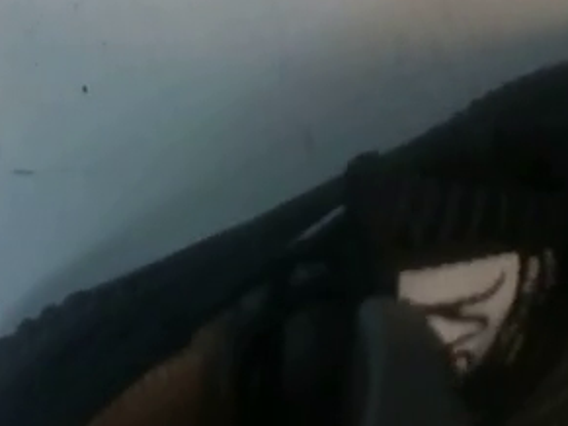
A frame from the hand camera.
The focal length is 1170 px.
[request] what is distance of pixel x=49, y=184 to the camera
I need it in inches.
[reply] Pixel x=49, y=184 sits about 13.0 in away.
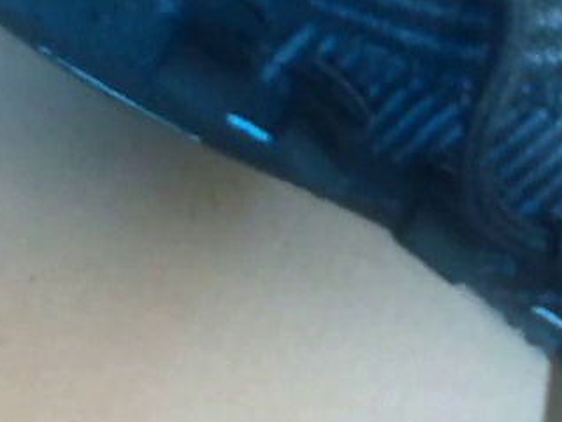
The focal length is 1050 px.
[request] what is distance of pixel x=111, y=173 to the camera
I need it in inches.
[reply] Pixel x=111, y=173 sits about 9.6 in away.
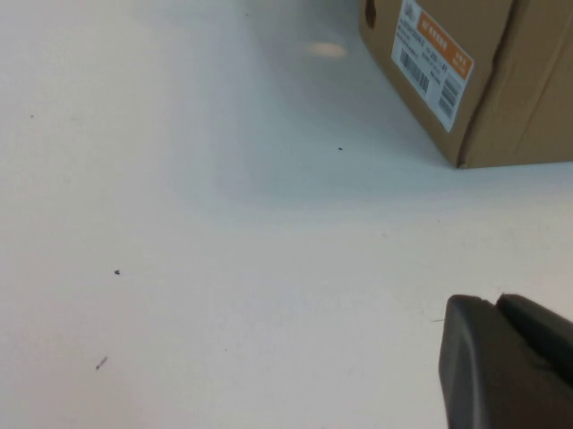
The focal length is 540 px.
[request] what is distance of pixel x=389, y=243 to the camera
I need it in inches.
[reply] Pixel x=389, y=243 sits about 12.6 in away.
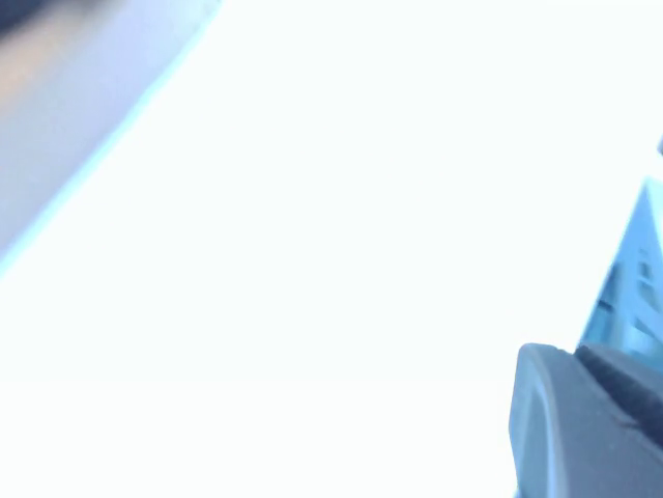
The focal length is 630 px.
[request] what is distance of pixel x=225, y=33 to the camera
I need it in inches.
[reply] Pixel x=225, y=33 sits about 19.5 in away.
